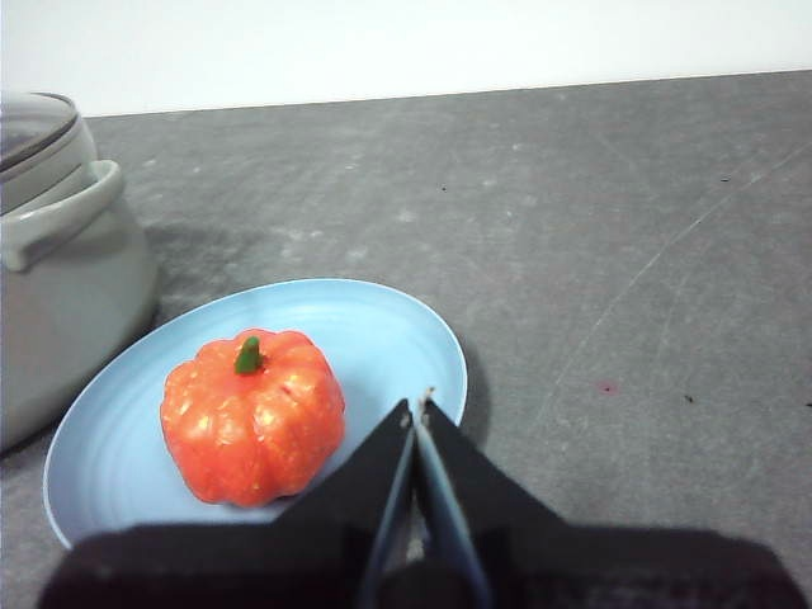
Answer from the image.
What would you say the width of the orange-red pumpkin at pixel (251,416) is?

The orange-red pumpkin at pixel (251,416): about 73 millimetres.

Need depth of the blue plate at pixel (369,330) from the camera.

Roughly 340 millimetres from the viewpoint.

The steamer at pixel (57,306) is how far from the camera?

Looks like 283 millimetres.

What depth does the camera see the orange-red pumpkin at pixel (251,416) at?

227 millimetres or so.

